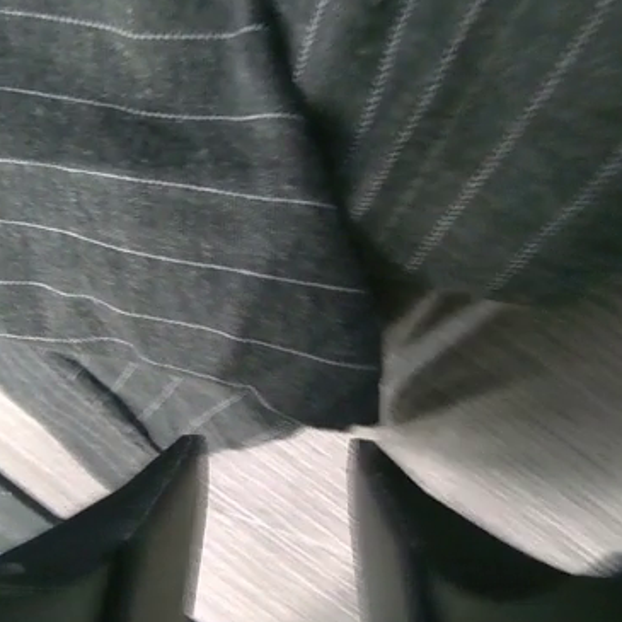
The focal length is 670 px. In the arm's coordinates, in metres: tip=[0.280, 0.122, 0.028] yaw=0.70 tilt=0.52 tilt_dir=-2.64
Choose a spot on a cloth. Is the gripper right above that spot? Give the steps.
Cloth: pixel (161, 184)
Where the gripper would land: (315, 396)
Error right in the picture ~ -0.018 m
Error up in the picture ~ 0.064 m
Picture right, in the arm's axes = (cos(yaw), sin(yaw)) = (cos(0.70), sin(0.70)) = (0.765, 0.644)
Picture up, in the arm's axes = (-sin(yaw), cos(yaw)) = (-0.644, 0.765)
Move = error right * picture right + error up * picture up = -0.018 * (0.765, 0.644) + 0.064 * (-0.644, 0.765) = (-0.055, 0.037) m
Target = tip + move = (0.280, 0.122) + (-0.055, 0.037) = (0.225, 0.159) m
Distance to move = sqrt((-0.055)**2 + 0.037**2) = 0.066 m
Lined up (within 0.02 m)? 0.066 >= 0.02, so no
